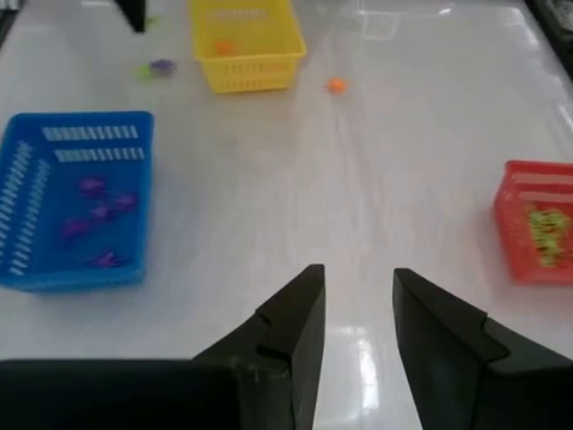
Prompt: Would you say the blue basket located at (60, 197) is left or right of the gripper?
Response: left

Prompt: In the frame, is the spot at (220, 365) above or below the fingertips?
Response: below

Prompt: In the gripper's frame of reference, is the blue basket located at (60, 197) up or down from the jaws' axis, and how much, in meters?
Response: down: 0.050 meters

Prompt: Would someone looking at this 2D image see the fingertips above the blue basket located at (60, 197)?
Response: no

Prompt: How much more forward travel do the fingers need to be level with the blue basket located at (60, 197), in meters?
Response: 0.229 meters

